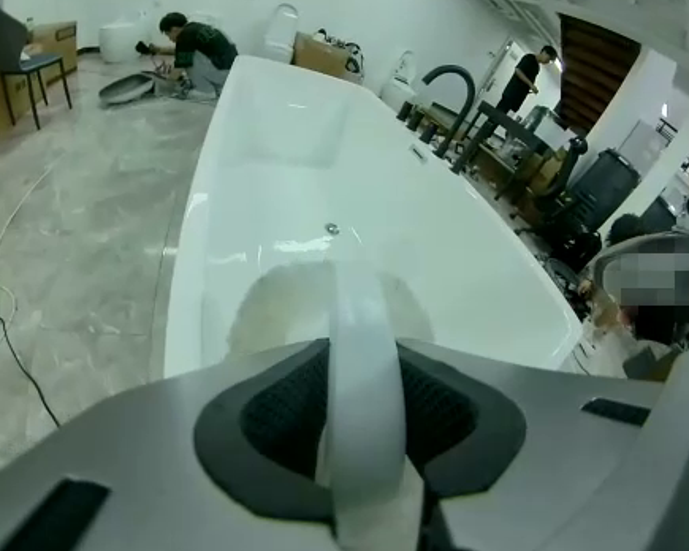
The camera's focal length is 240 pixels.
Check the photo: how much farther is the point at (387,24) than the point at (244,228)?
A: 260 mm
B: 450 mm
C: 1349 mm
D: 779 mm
C
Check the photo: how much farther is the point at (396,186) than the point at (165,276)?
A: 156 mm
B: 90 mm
A
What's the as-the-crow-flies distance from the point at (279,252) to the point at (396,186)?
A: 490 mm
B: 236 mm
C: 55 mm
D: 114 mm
A
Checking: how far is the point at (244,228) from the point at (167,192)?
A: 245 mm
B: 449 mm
B
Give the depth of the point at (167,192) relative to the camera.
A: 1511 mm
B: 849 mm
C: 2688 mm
B
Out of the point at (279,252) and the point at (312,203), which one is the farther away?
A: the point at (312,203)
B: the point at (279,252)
A
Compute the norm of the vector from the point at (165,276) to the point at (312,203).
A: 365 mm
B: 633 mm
B
